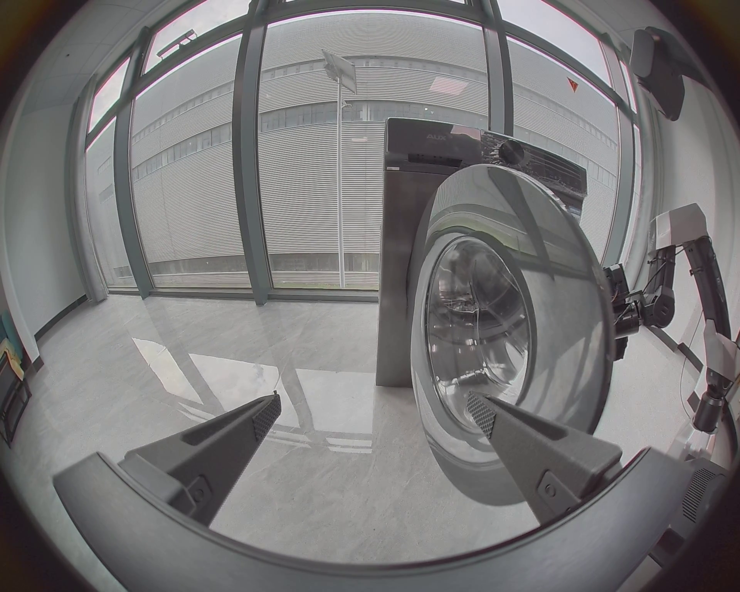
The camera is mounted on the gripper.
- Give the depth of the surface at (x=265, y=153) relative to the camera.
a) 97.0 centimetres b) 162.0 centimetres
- a) 97.0 centimetres
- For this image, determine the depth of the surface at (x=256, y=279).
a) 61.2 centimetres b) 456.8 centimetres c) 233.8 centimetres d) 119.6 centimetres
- d) 119.6 centimetres
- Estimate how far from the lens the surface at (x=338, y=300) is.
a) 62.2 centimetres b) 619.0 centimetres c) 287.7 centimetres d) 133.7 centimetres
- d) 133.7 centimetres
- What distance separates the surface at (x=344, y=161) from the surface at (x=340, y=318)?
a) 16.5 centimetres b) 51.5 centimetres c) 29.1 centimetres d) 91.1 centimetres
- d) 91.1 centimetres
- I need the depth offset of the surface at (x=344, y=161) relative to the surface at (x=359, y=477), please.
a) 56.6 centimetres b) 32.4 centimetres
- a) 56.6 centimetres
